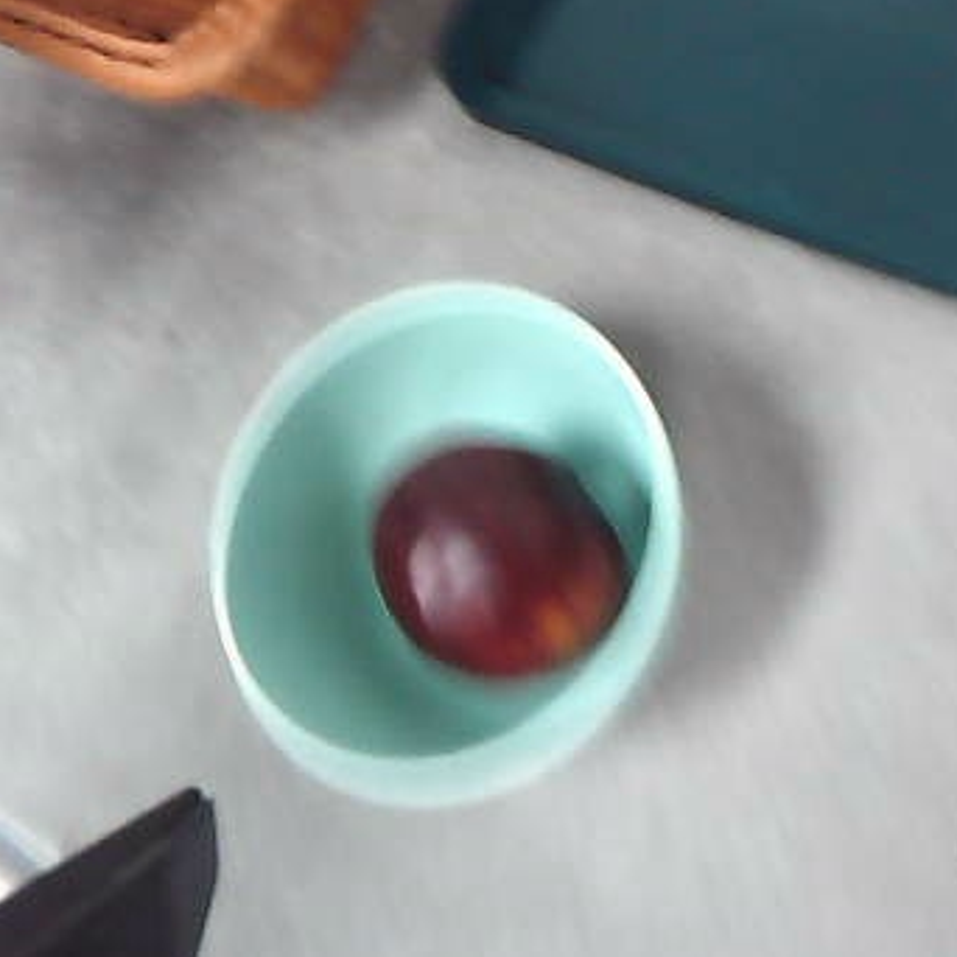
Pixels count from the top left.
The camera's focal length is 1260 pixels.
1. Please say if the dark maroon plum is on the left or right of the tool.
Left, that's it.
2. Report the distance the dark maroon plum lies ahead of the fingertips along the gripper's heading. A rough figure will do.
16 cm from the fingertips.
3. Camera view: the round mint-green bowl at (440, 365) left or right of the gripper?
Left, that's it.
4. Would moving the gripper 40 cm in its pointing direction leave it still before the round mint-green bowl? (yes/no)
No
